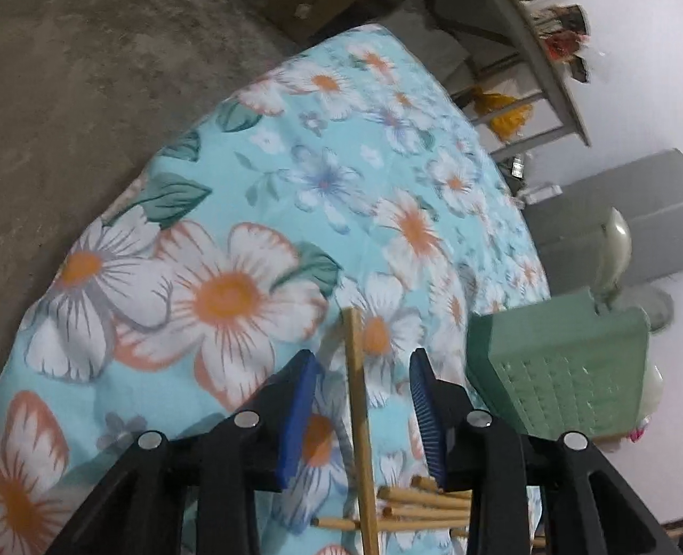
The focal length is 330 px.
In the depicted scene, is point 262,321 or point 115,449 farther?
point 262,321

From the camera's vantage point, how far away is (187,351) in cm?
9.0

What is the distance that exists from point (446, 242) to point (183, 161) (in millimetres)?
173

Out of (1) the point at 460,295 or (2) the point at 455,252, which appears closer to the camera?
(1) the point at 460,295

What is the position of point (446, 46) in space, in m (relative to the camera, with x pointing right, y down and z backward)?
(0.422, -0.982, -1.082)

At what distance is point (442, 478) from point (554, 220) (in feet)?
7.44

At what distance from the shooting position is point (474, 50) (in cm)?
135.8

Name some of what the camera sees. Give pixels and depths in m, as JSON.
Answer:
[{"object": "caddy", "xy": [565, 366], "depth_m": 0.187}, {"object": "single chopstick", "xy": [362, 419], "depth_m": 0.115}]

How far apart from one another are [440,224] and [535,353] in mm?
114

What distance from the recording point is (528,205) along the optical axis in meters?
2.06

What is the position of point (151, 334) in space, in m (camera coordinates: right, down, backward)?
(-0.058, 0.017, -0.086)

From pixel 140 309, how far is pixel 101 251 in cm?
2.5

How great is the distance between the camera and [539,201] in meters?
2.00

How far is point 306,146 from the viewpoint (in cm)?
16.0

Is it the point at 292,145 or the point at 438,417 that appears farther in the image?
the point at 292,145

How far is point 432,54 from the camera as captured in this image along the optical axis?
1105mm

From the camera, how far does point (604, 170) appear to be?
1.71 metres

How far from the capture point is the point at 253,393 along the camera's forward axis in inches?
3.86
